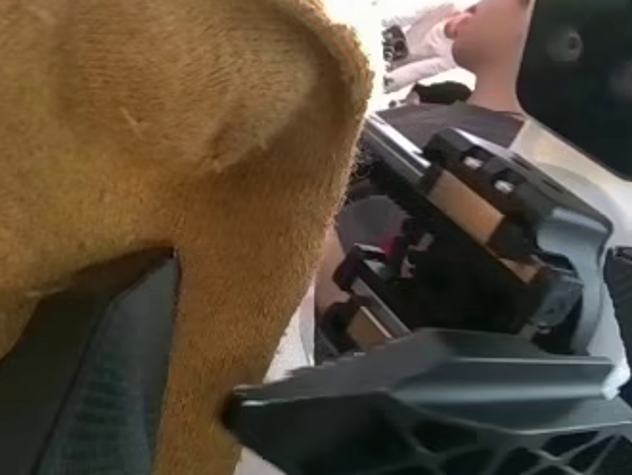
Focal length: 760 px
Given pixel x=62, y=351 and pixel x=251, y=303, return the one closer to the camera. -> pixel x=62, y=351
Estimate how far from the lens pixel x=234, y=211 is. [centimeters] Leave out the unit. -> 10.6
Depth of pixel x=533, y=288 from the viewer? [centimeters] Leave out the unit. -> 13.7
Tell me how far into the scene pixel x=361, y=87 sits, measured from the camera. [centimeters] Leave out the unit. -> 9.6
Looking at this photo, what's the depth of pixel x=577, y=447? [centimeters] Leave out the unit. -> 13.1
